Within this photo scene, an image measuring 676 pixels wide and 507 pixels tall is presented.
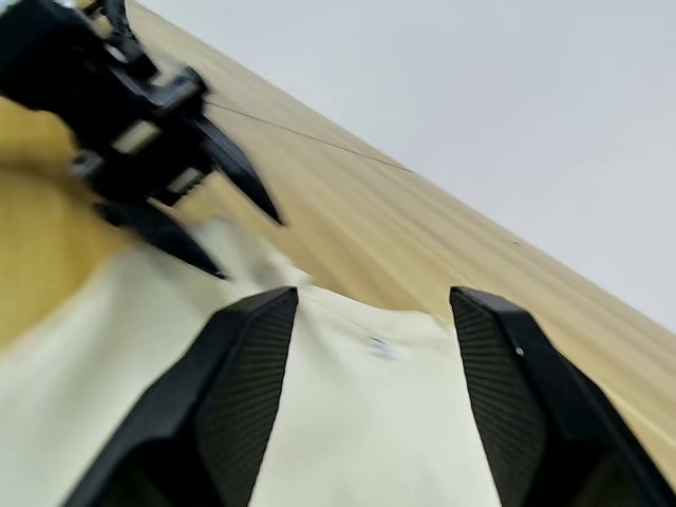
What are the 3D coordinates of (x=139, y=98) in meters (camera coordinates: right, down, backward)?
(-0.107, -0.092, -0.170)

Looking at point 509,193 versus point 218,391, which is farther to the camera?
point 509,193

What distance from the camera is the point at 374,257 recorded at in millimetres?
345

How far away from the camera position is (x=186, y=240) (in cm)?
18.2

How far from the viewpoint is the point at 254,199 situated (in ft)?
0.577

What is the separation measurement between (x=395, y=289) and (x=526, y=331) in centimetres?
24.7

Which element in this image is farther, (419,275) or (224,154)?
(419,275)

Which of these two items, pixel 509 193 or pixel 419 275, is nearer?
pixel 419 275

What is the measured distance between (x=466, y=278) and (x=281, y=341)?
35.4 centimetres

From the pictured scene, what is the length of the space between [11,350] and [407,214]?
17.35 inches

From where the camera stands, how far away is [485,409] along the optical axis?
0.075 meters

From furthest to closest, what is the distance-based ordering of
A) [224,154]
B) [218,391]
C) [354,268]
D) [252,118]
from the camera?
1. [252,118]
2. [354,268]
3. [224,154]
4. [218,391]

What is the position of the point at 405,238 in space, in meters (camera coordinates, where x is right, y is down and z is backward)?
(0.081, -0.044, -0.412)

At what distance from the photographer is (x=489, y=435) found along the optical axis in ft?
0.243

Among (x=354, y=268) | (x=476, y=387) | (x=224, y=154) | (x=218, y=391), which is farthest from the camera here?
(x=354, y=268)

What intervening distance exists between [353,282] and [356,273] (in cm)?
1.8

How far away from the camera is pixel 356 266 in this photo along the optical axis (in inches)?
12.48

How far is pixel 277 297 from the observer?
0.086m

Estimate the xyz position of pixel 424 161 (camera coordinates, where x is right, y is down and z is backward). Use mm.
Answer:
(172, -233, -671)

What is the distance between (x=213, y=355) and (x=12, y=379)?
0.141 meters

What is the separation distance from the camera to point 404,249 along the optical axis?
15.24 inches

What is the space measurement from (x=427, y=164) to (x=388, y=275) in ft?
1.402

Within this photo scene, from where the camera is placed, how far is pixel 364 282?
0.988ft
